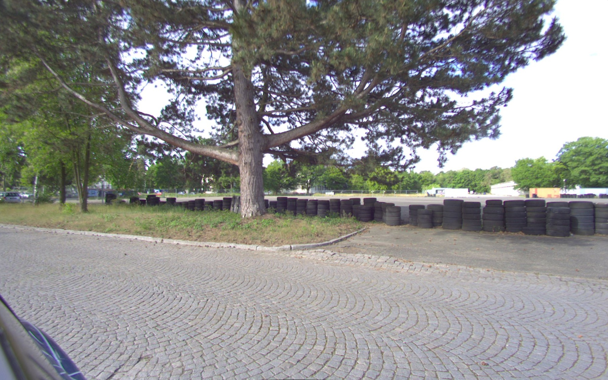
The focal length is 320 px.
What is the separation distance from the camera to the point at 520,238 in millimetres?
9466

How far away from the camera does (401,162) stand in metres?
15.5

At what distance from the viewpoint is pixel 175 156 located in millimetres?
18111

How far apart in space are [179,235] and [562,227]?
12.3 m

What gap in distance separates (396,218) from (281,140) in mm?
5830

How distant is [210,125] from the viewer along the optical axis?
53.9 feet

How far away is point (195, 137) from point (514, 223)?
50.5 ft

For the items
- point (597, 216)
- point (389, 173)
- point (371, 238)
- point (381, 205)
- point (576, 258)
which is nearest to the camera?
point (576, 258)

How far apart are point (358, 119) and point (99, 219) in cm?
1216

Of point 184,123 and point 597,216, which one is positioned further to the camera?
point 184,123

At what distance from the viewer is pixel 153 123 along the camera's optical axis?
49.0ft

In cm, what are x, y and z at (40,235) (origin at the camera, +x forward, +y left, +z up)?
(1125, 922, -162)

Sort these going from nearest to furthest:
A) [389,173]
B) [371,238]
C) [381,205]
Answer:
1. [371,238]
2. [381,205]
3. [389,173]

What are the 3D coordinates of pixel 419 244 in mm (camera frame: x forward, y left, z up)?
(8642, -3282, -1469)

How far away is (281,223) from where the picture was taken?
34.8 feet

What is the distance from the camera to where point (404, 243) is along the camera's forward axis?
8860mm

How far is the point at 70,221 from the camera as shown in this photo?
13.9 m

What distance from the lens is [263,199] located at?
12.1 meters

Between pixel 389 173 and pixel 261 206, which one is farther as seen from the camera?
pixel 389 173

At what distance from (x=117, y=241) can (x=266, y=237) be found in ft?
16.0

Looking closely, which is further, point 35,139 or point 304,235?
point 35,139

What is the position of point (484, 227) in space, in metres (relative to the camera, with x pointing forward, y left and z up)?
(12.30, -7.23, -1.45)

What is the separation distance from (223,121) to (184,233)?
7488 mm
